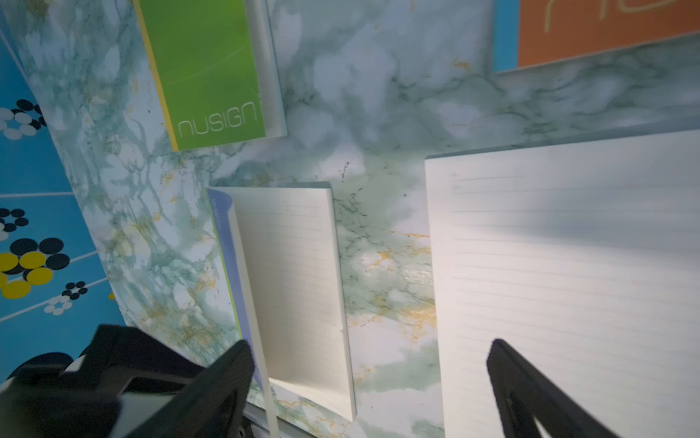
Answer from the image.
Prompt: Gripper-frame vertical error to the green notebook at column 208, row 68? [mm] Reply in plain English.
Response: In the gripper frame, the vertical correction needed to align with the green notebook at column 208, row 68 is 98mm up.

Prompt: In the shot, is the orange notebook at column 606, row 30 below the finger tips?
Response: No.

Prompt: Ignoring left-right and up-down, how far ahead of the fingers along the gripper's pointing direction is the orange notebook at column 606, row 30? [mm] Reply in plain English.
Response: Depth-wise, along the approach, the orange notebook at column 606, row 30 lies in front of the fingers by 59mm.

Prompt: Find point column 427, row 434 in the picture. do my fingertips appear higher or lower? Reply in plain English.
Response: The fingertips are higher in the picture.

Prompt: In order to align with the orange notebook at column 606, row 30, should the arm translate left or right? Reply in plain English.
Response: From the hand's current position, the orange notebook at column 606, row 30 is to the right.

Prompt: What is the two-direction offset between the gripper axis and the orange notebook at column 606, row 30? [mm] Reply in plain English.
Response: To center the orange notebook at column 606, row 30 on the tool axis, the gripper moves 99mm to the right and 107mm up.

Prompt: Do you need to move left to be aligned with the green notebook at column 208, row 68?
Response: Yes

